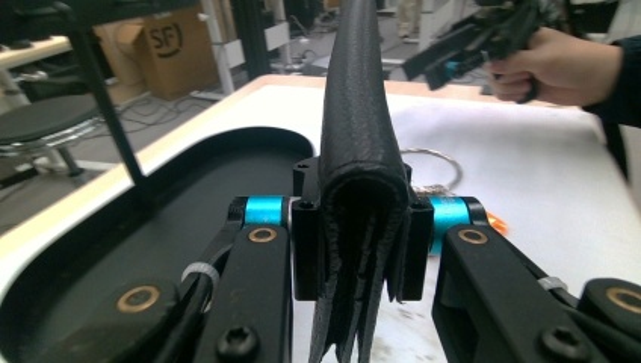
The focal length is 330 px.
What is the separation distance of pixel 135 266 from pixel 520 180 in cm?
36.5

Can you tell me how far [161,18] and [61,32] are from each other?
2344 millimetres

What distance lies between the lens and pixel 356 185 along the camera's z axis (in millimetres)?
72

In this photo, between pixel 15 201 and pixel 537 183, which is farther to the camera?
pixel 15 201

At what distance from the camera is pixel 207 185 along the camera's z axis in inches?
14.13

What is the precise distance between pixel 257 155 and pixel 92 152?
1.86m

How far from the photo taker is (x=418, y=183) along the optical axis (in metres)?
0.33

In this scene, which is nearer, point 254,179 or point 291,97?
point 254,179

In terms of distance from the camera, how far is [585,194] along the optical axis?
30.1 cm

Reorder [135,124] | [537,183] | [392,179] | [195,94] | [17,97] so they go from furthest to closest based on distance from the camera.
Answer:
[195,94], [135,124], [17,97], [537,183], [392,179]

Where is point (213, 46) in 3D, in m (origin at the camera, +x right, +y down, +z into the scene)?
(-0.665, -0.847, 2.061)

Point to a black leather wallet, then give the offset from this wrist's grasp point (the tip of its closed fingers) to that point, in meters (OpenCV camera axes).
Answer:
(360,144), offset (-0.001, -0.015, -0.037)

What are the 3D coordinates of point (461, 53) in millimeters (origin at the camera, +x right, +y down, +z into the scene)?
(145, -129, 332)

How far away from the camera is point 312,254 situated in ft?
0.27

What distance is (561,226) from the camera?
27.0 centimetres

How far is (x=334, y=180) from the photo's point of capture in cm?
7.1

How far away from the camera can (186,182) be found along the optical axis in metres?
0.36

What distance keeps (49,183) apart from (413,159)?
1.87 meters
